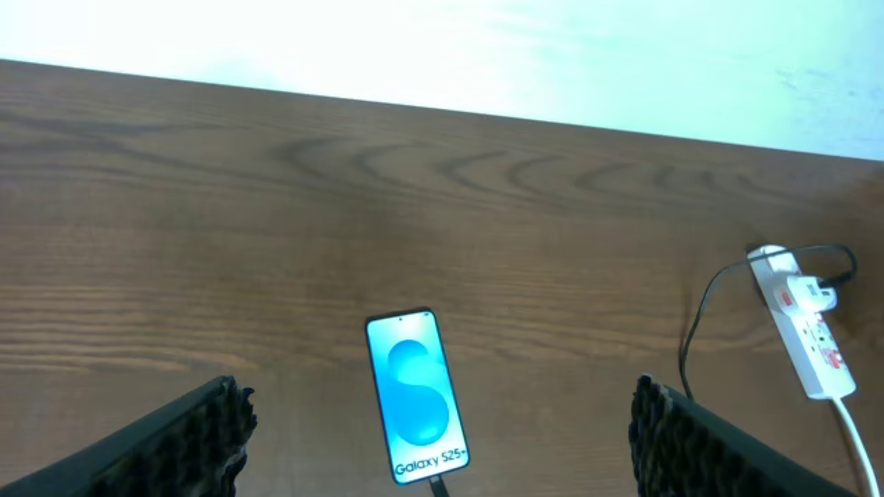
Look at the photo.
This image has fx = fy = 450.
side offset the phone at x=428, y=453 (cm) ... left by 1.6
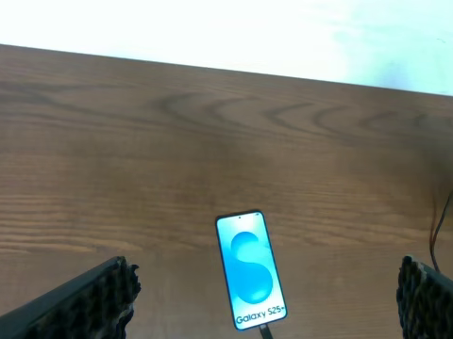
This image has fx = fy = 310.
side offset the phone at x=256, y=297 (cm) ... left by 2.0
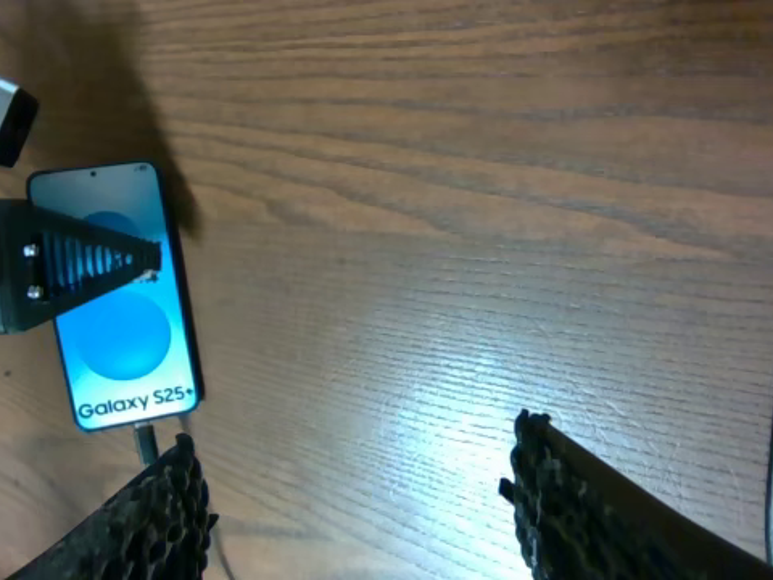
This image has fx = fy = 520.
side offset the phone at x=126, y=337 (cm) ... left by 13.0
